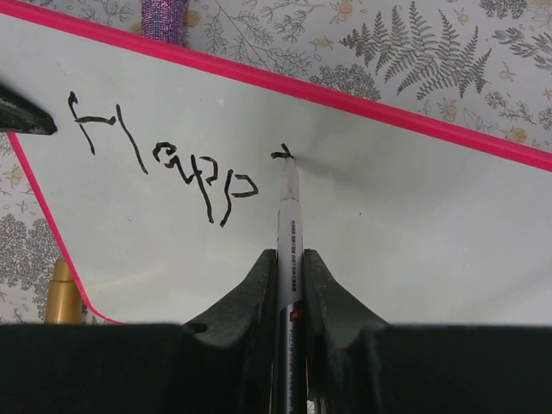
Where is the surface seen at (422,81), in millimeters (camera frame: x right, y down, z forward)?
(154, -132, 385)

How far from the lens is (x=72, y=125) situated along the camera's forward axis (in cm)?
20.0

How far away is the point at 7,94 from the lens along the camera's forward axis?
0.189 metres

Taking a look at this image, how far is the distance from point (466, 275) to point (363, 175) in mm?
85

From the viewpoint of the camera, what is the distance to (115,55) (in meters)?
0.163

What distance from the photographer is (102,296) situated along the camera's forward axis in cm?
34.1

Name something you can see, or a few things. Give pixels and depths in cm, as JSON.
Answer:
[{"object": "whiteboard", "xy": [441, 224], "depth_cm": 17.7}, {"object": "black marker", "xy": [289, 216], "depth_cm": 14.8}]

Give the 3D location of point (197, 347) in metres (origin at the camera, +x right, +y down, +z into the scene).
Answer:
(-0.008, 0.015, 0.040)

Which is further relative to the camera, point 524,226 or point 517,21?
point 517,21

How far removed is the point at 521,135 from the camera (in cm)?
37.5

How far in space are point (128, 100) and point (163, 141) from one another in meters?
0.025

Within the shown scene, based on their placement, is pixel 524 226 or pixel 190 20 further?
pixel 190 20

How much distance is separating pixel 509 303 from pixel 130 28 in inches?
16.94

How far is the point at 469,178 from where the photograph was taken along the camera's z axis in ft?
0.509

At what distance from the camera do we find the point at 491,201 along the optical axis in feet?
0.523

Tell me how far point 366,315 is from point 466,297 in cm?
15.8

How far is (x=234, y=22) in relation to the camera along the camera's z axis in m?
0.401
